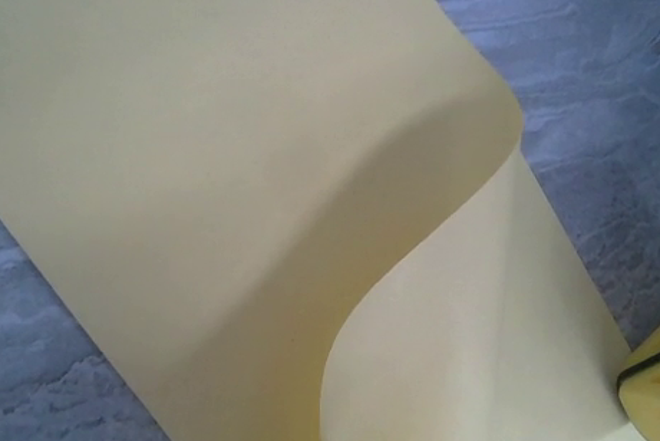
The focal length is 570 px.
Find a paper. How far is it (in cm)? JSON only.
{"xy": [215, 130], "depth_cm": 10.4}
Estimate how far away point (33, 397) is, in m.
0.094
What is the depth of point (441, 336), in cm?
11.4
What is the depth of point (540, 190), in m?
0.126
